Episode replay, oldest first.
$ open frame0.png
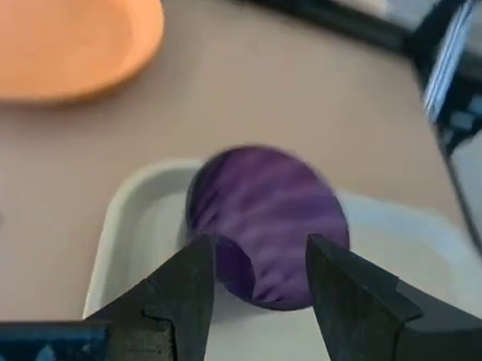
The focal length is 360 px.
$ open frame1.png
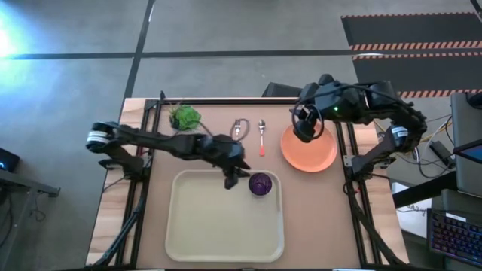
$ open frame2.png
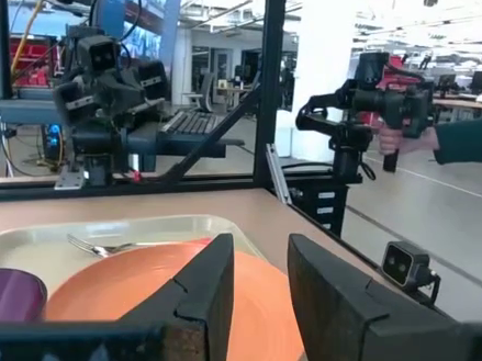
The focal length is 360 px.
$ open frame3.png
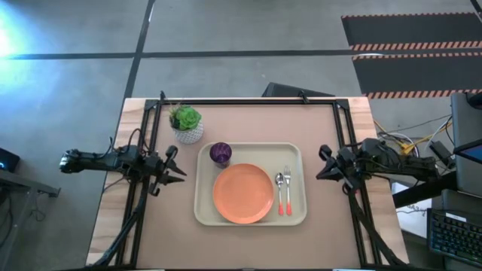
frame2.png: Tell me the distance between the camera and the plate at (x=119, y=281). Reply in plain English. 15.5 in or so.
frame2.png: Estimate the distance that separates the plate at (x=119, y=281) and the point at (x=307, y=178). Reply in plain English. 22.0 in or so.
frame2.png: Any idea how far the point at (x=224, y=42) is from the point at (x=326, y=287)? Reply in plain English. Estimated: 180.4 in.
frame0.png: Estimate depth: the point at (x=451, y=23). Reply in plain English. That's 19.3 in.
